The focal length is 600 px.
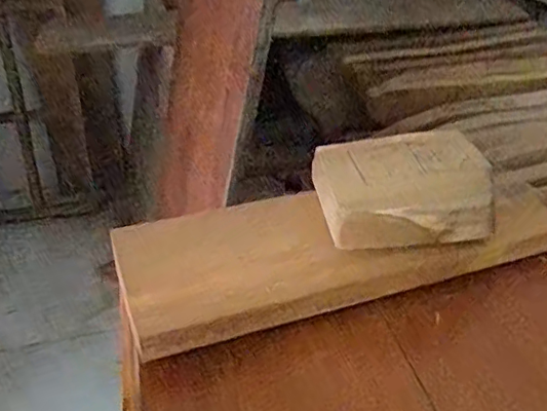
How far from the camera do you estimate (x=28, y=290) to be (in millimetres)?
533

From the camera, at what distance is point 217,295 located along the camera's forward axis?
463mm

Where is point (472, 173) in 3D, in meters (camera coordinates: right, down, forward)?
(0.172, -0.028, 0.512)

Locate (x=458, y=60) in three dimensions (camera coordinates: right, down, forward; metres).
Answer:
(0.402, -0.316, 1.293)

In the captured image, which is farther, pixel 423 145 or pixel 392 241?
pixel 423 145

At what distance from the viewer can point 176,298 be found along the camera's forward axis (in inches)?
18.00

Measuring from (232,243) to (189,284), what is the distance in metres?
0.06

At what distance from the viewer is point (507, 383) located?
47.0 centimetres

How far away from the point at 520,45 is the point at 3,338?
120.8 centimetres

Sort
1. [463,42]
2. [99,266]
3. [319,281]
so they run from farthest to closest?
[463,42], [99,266], [319,281]

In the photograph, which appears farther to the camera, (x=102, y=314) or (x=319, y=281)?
(x=102, y=314)

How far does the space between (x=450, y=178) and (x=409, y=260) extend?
0.08 meters

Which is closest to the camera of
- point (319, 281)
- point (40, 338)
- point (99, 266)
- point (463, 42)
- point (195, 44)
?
point (195, 44)

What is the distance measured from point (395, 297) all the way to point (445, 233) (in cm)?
6.7

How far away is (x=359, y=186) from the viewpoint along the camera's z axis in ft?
1.61

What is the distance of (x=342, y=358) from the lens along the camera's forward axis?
1.552 feet

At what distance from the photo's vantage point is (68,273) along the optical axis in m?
0.53

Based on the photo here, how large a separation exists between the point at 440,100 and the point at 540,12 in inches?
17.63

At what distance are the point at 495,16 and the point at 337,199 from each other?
3.418ft

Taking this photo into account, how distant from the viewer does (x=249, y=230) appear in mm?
509

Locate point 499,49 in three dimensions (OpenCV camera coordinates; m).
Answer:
(0.504, -0.347, 1.323)

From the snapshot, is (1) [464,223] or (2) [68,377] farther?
(2) [68,377]

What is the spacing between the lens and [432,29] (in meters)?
1.31
